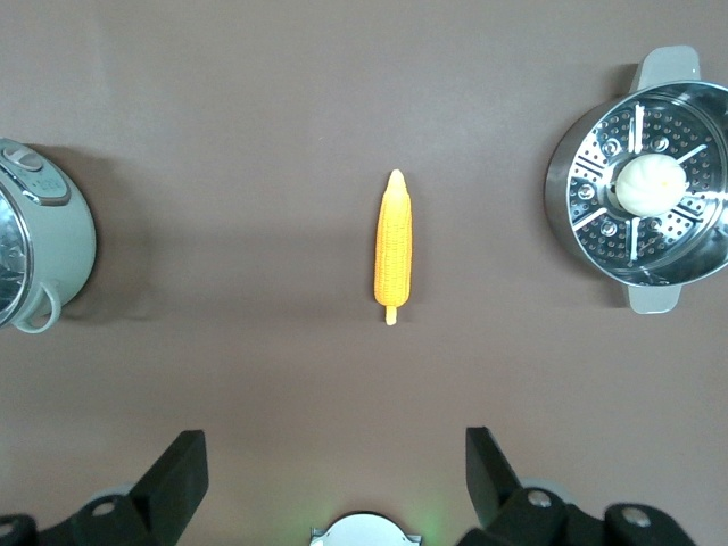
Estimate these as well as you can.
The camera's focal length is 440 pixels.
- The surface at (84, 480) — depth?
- 0.745 m
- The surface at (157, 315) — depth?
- 0.664 m
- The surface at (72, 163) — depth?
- 0.617 m
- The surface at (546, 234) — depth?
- 0.602 m
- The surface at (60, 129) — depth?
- 0.606 m
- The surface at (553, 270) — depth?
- 0.613 m
